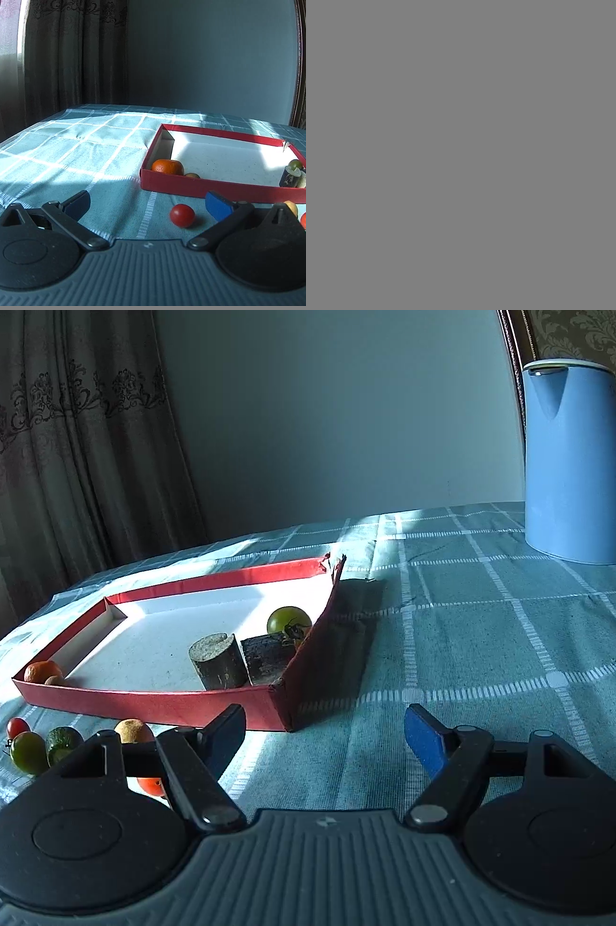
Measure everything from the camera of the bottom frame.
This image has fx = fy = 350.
Q: how far is pixel (x=288, y=523) from the blue kettle at pixel (x=574, y=466) in real life
(Unit: mm) No need to be exact. Write numbers in words.
A: One thousand sixty-eight millimetres.
Q: How much further away from here is pixel (x=233, y=514) than the blue kettle at pixel (x=574, y=466) in mm? No need to be exact. Write numbers in words.
A: One thousand seventy millimetres.
Q: What's the z-distance of pixel (x=345, y=613) from the camera in mm? No need to be exact. Write numbers in words.
A: Three hundred seven millimetres.
Q: Pixel (x=579, y=617) vs pixel (x=402, y=400), which is nearer the lens?
A: Pixel (x=579, y=617).
Q: Any idea how far pixel (x=579, y=617) is from pixel (x=305, y=400) in mm? No need to be exact. Write numbers in words.
A: One thousand eighty-four millimetres.
Q: Looking at this photo, is pixel (x=288, y=523) or pixel (x=305, y=400) farther from where the picture was taken?
A: Pixel (x=288, y=523).
Q: Measure how far pixel (x=233, y=514) and pixel (x=345, y=613) are from each other. (Unit: mm) No need to be exact. Write numbers in words.
A: One thousand one hundred fifty-one millimetres.
